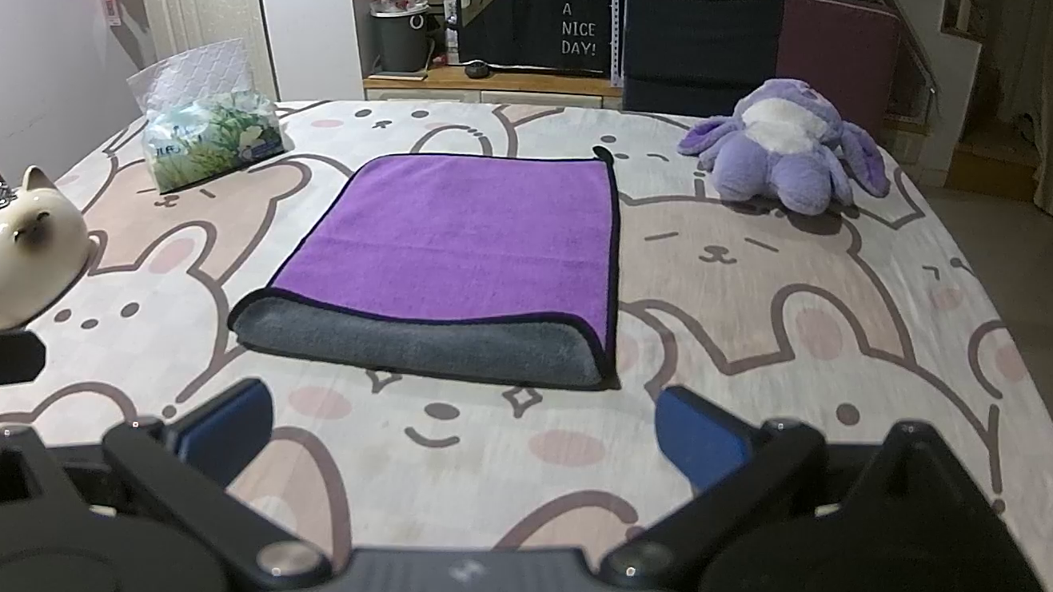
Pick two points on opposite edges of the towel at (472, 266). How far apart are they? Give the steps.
Real size ≈ 30.7 cm
Opposite edges: (281, 263), (619, 269)
Size in the image = sqrt((619 - 281)^2 + (269 - 263)^2) = 338 px
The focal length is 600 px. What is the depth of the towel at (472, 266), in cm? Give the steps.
Depth = focal length * real size / size in the image = 600 * 30.7 / 338 = 54.5 cm
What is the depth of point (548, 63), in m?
2.306
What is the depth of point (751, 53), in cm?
124.8
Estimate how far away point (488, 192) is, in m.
0.625
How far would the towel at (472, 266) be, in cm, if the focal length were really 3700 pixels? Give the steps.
Depth = focal length * real size / size in the image = 3700 * 30.7 / 338 = 336.1 cm
